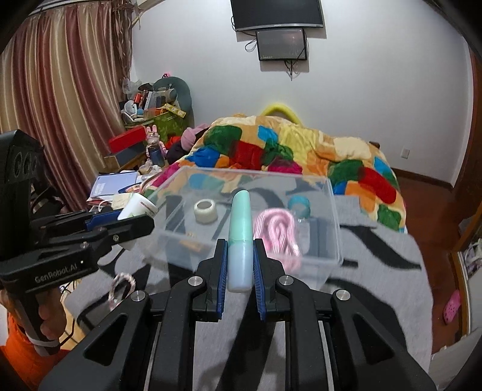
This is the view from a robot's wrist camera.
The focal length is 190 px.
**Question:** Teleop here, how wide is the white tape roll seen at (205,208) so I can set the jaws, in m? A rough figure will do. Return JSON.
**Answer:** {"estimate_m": 0.04}

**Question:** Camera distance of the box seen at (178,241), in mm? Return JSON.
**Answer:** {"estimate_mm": 194}

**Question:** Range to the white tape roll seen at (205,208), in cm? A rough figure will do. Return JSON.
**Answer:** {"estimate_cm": 31}

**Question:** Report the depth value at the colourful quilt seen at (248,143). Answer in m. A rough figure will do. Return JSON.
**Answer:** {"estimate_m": 0.72}

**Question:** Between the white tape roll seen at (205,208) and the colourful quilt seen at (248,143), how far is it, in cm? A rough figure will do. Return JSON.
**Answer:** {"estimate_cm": 48}

